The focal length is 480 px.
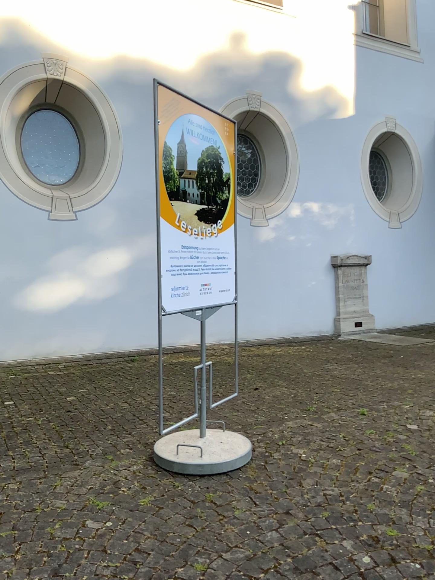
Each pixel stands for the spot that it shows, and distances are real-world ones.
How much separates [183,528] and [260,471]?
0.75 m

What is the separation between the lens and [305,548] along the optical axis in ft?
6.91

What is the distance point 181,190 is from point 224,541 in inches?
75.6

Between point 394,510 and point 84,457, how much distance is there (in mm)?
1870

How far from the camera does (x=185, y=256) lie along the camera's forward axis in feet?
9.84

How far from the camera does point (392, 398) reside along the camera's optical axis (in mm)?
4477

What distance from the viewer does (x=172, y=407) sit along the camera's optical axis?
4477mm

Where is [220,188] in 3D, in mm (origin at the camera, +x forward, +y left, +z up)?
(3311, -22, 657)

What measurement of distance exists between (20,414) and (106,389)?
1.04 metres

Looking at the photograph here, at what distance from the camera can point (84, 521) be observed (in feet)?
7.58

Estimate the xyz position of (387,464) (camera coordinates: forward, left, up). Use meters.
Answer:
(2.97, -1.05, -1.11)

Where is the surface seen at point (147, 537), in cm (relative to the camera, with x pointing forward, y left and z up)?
(219, 31, -115)

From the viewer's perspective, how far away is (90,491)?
8.57 feet

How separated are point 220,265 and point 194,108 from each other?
1035 mm

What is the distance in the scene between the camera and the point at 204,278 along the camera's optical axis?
3184 mm

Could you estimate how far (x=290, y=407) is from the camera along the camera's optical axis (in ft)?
13.8

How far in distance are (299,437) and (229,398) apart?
1.12 m

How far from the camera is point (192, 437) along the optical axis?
3.18 meters
